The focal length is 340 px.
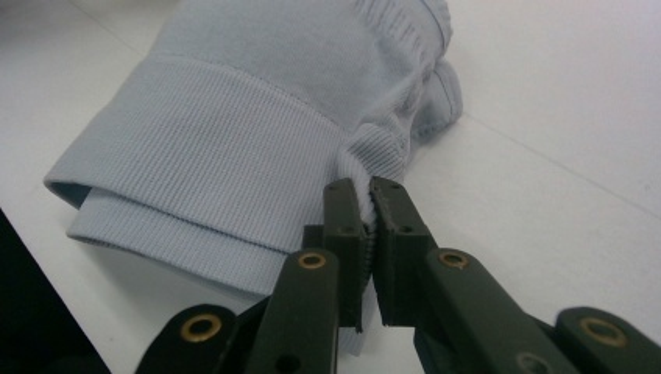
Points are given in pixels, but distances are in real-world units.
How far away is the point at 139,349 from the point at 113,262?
4.3cm

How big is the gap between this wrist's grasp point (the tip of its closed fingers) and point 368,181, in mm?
10

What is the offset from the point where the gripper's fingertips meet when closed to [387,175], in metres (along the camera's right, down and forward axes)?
(0.012, -0.011, 0.011)

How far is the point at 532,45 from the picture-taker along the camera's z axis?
0.224 metres

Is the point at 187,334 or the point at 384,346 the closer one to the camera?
the point at 187,334

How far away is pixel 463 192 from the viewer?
16.7 cm

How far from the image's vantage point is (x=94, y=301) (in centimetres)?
14.3

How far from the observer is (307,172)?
4.38 inches

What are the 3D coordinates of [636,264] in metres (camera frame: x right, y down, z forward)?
(0.131, 0.033, 0.143)

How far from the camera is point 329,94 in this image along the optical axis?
5.18 inches

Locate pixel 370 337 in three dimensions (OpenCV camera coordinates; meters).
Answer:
(0.016, 0.060, 0.133)

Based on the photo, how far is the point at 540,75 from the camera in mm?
209

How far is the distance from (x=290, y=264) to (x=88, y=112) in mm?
200

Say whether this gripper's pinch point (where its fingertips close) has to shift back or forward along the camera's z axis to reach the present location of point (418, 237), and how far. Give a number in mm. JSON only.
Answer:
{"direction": "back", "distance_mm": 34}

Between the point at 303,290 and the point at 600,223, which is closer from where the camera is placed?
the point at 303,290

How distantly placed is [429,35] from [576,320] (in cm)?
13.8

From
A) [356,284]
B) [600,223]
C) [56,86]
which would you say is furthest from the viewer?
[56,86]

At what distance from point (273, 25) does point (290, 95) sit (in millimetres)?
33

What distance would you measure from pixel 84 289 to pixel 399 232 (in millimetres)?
144

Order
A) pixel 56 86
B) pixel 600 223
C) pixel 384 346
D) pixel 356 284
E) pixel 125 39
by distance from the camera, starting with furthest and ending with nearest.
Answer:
1. pixel 125 39
2. pixel 56 86
3. pixel 600 223
4. pixel 384 346
5. pixel 356 284

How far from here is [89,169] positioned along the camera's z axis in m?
0.094

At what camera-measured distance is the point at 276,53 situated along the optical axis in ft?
0.430

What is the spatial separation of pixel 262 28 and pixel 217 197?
76mm

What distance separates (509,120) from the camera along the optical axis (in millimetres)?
190

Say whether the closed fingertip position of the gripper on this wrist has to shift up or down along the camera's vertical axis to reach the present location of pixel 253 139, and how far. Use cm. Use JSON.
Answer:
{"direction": "up", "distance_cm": 2.2}

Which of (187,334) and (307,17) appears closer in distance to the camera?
(187,334)

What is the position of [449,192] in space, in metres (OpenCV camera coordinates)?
(0.059, 0.003, 0.167)
